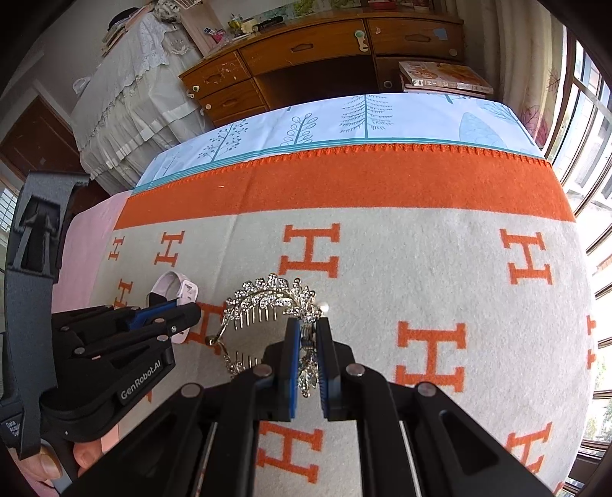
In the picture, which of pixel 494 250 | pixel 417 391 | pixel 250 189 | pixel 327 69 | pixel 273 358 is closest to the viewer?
pixel 417 391

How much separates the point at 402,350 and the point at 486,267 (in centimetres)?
8.3

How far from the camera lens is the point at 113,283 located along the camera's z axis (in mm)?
261

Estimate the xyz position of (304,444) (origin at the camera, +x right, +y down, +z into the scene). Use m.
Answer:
(-0.002, 0.118, 0.119)

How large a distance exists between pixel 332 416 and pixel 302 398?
77 millimetres

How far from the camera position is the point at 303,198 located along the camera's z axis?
0.199 m

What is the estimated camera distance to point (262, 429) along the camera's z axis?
13.1 centimetres

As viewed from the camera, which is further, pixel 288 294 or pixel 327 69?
pixel 327 69

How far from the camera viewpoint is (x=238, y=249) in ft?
0.653

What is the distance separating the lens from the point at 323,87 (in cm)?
86.8

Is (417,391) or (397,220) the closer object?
(417,391)

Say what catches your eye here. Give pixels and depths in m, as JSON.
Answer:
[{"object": "silver hair comb", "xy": [267, 301], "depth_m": 0.132}, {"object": "orange-and-grey blanket", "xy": [382, 237], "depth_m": 0.162}]

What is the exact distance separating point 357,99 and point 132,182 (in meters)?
1.767

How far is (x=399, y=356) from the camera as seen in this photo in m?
0.127

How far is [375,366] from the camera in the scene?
129mm

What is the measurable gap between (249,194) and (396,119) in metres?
0.183

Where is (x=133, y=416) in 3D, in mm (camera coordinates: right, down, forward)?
(-194, 171, 164)

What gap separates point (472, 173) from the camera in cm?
15.6
